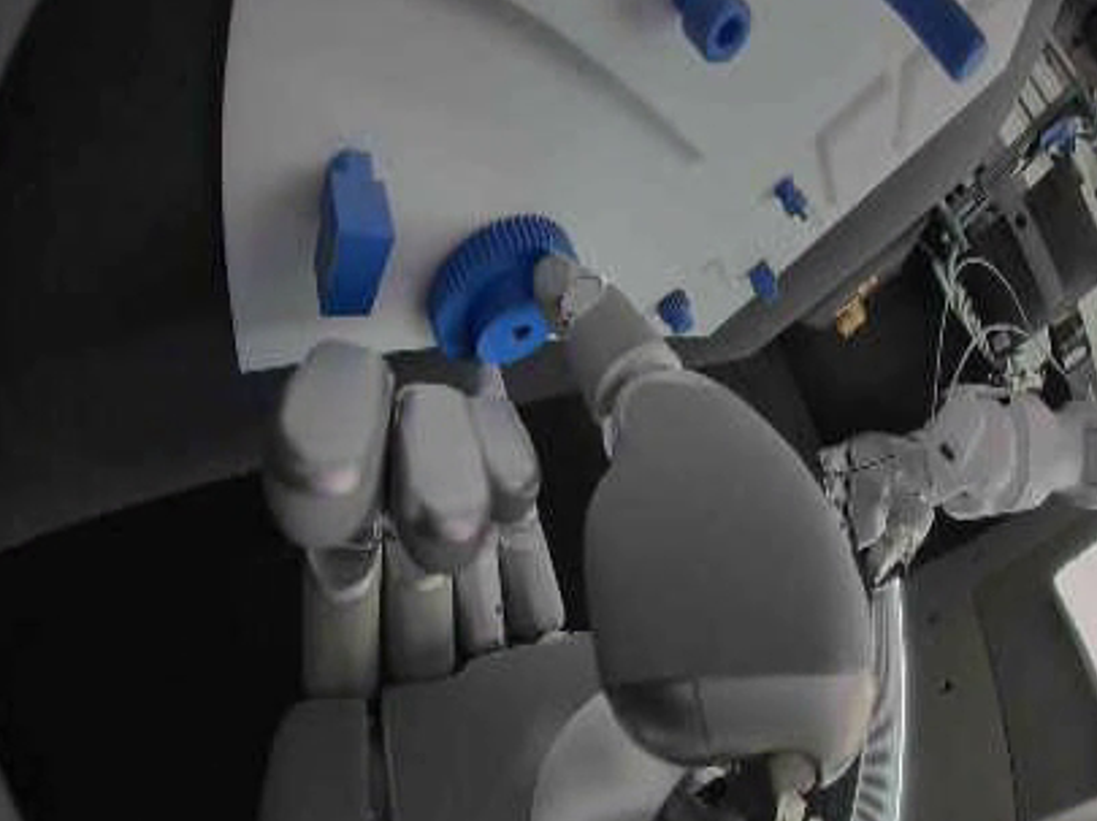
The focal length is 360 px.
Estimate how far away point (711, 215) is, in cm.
16.8
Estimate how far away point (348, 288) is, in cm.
6.8
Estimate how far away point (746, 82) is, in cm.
9.5
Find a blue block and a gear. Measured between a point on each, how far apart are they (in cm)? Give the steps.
Blue block: pixel (350, 226), depth ≈ 6.0 cm
Gear: pixel (502, 291), depth ≈ 11.8 cm
Gap in the image plane ≈ 2.1 cm
Depth gap = 11.8 − 6.0 = 5.8 cm
Total distance = √(gap in the image plane² + depth gap²) = √(2.1² + 5.8²) = 6.2 cm
